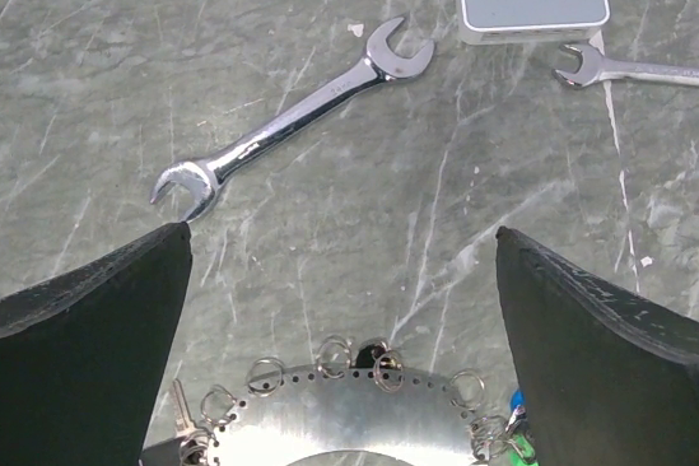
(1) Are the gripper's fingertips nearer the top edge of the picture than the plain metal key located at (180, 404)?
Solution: Yep.
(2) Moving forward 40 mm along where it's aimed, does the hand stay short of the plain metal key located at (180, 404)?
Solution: nope
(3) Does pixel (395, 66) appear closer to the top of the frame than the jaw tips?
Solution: Yep.
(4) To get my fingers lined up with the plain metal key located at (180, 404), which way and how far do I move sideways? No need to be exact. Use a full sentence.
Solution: Lining my fingers up with the plain metal key located at (180, 404) takes a sideways move of 4 in left.
